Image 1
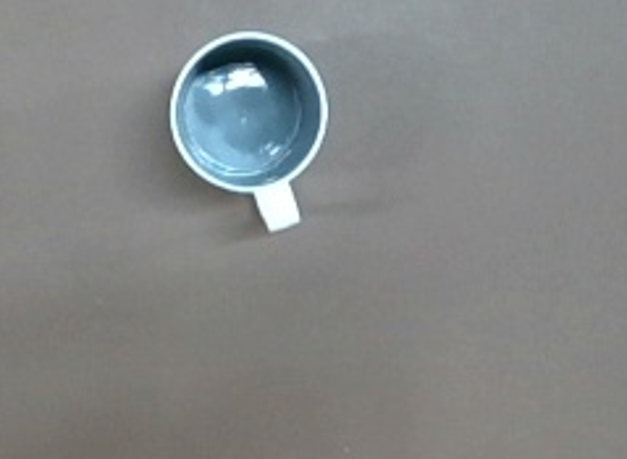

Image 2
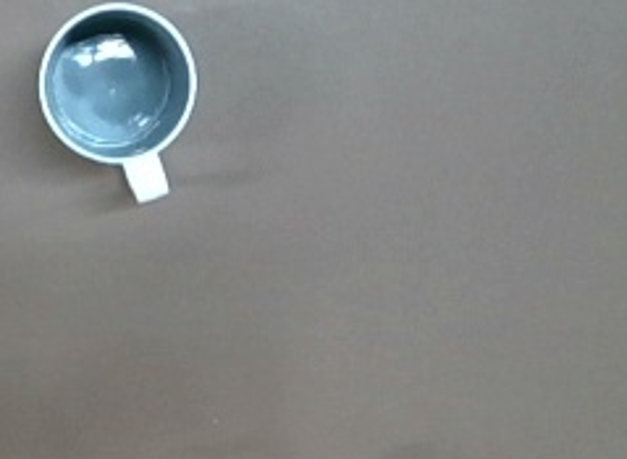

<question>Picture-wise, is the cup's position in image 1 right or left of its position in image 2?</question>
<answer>Right.</answer>
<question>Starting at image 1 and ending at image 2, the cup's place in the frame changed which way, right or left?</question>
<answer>Left.</answer>
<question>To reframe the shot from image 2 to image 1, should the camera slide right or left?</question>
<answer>Left.</answer>
